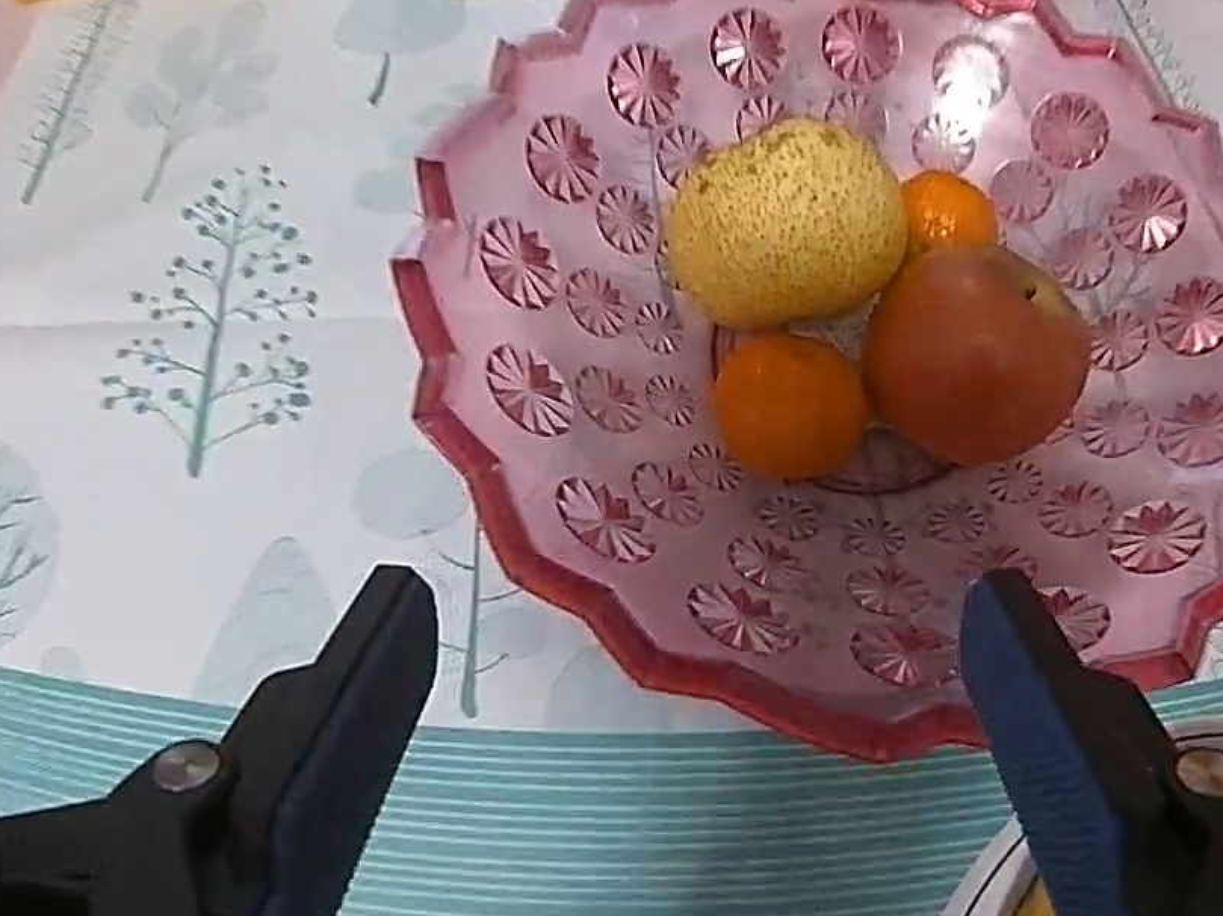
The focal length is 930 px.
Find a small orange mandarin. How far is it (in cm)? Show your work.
Position in the image: (791, 407)
Opposite edges: (714, 406), (868, 406)
Size in pixels = 868 - 714 = 154 px
Real size ≈ 4.4 cm
Depth = focal length × real size / size in pixels = 930 × 4.4 / 154 = 26.6 cm
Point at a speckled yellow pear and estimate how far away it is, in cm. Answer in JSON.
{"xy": [783, 225], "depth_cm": 25.9}
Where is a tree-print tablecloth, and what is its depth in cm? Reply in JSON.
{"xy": [118, 290], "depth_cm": 30.8}
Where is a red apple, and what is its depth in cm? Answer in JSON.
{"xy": [975, 354], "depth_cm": 25.2}
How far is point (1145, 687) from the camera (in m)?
0.190
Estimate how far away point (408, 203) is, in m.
0.334
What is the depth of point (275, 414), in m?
0.288
